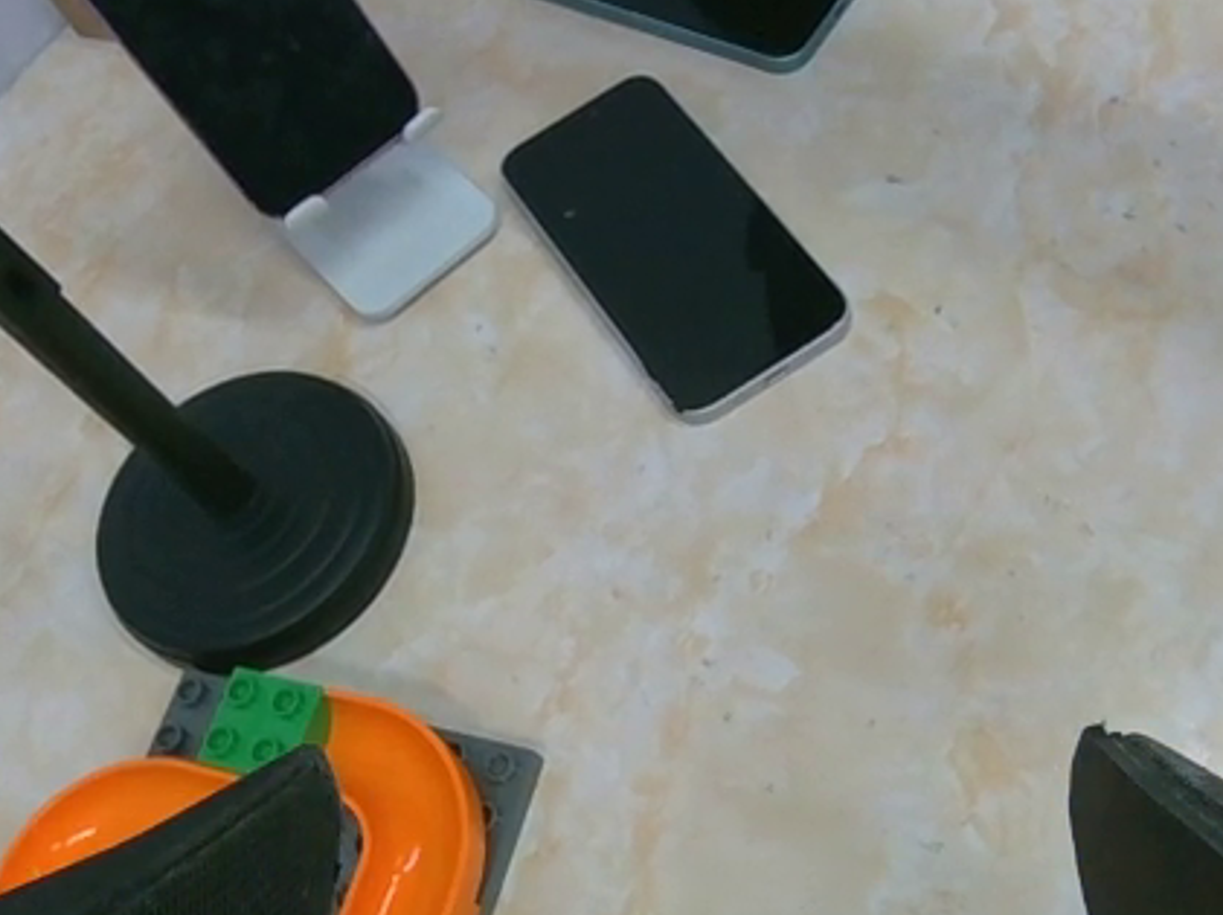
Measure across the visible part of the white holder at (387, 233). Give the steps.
Actual span ≈ 6.6 cm
Opposite edges: (324, 277), (460, 174)
Span in pixels = √((460 − 324)² + (277 − 174)²) = 171 px
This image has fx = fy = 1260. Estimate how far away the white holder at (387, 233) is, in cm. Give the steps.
Distance from the camera = focal length × actual span ÷ span in pixels = 1260 × 6.6 ÷ 171 = 48.6 cm
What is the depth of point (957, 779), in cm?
36.0
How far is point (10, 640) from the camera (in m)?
0.442
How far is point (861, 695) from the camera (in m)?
0.375
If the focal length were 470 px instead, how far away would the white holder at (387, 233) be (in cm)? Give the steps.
Distance from the camera = focal length × actual span ÷ span in pixels = 470 × 6.6 ÷ 171 = 18.1 cm
